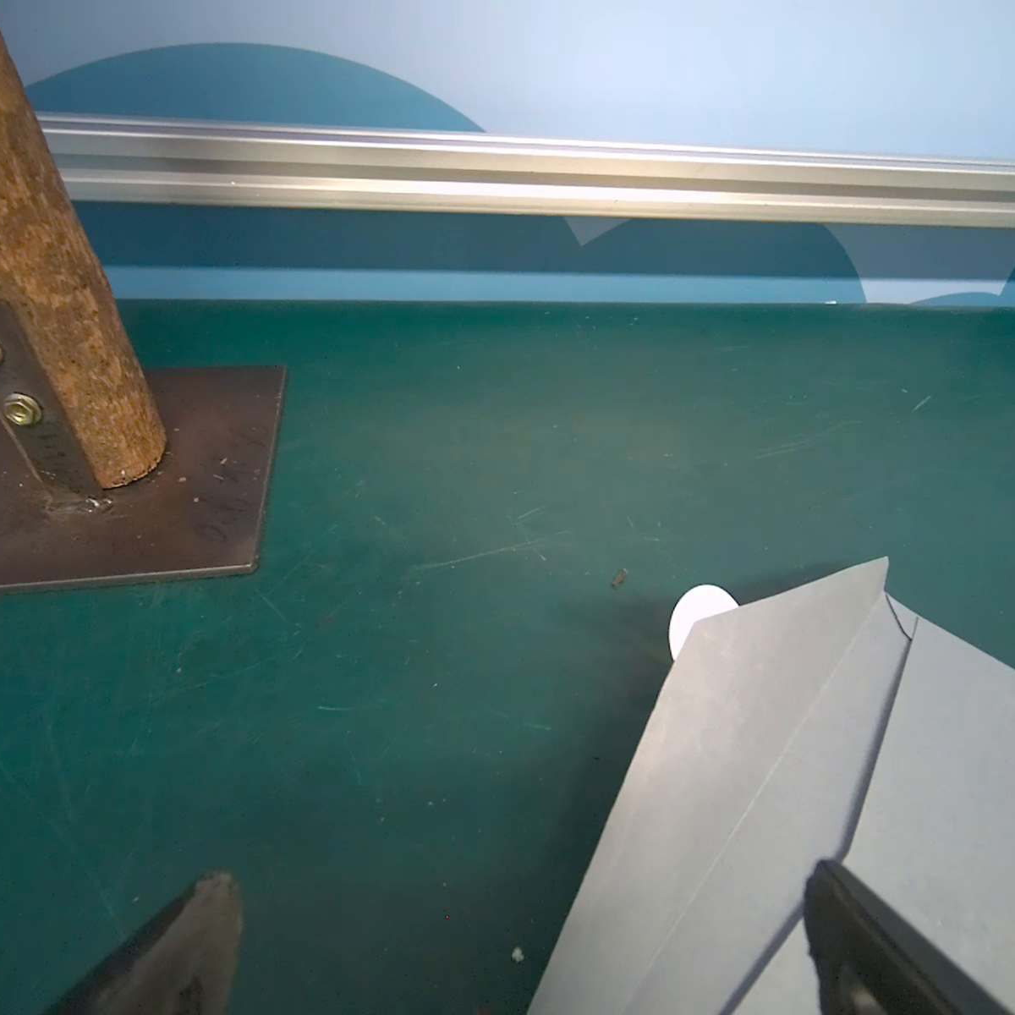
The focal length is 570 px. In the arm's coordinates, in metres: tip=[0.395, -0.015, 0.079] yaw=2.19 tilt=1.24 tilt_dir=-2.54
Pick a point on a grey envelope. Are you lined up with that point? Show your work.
Grey envelope: pixel (950, 792)
Going straight down, the gripper lands at: (504, 965)
Error right in the image ~ 0.143 m
Error up in the image ~ 0.043 m
Image right, in the arm's axes = (cos(yaw), sin(yaw)) = (cos(2.19), sin(2.19)) = (-0.580, 0.814)
Image up, in the arm's axes = (-sin(yaw), cos(yaw)) = (-0.814, -0.580)
Move = error right * image right + error up * image up = 0.143 * (-0.580, 0.814) + 0.043 * (-0.814, -0.580) = (-0.118, 0.091) m
Target = tip + move = (0.395, -0.015) + (-0.118, 0.091) = (0.277, 0.076) m
Distance to move = sqrt((-0.118)**2 + 0.091**2) = 0.149 m
Lined up (within 0.02 m)? 0.149 >= 0.02, so no
